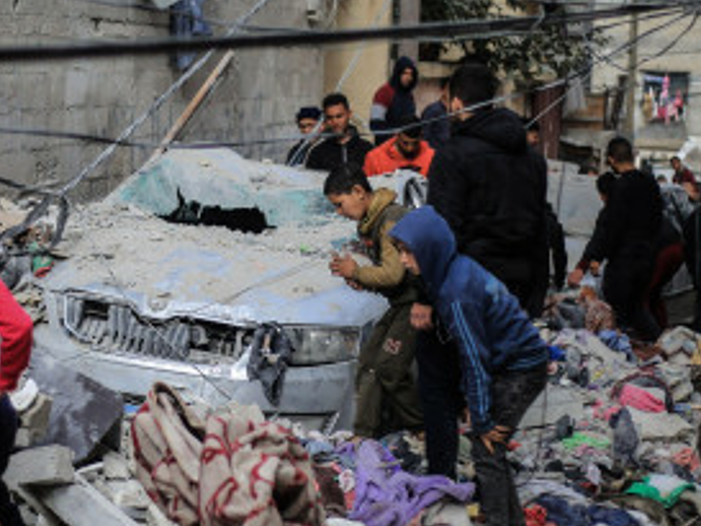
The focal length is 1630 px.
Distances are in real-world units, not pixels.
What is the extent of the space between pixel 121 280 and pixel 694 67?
40522 mm

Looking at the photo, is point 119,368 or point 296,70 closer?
point 119,368

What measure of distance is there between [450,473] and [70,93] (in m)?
7.11

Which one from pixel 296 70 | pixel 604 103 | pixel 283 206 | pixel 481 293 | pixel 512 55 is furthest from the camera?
pixel 604 103

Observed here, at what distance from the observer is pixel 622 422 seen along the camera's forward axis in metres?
8.60

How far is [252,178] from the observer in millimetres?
9561

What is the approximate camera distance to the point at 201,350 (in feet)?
24.9

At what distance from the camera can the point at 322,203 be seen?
9.43m

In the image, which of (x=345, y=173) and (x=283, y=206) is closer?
(x=345, y=173)

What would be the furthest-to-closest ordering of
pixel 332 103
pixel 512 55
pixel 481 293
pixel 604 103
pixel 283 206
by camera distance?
pixel 604 103 > pixel 512 55 > pixel 332 103 > pixel 283 206 > pixel 481 293

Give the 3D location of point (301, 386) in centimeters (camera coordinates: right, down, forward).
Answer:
(-23, 57, 760)

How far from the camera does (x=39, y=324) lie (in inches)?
313

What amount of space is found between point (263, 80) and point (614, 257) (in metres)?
6.13

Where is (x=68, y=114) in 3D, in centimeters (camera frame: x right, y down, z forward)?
(-234, -124, 1340)

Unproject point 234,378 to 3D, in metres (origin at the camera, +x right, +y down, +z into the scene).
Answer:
(-0.52, 0.52, 7.38)

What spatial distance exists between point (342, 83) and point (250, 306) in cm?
1254

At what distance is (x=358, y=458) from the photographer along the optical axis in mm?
7413

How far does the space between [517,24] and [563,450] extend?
2.97m

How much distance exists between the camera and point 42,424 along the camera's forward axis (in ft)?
22.3

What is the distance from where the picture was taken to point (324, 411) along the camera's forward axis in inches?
304

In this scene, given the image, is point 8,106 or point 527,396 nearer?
point 527,396

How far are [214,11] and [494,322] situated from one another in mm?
9588

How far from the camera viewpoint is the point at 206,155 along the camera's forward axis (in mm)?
9916
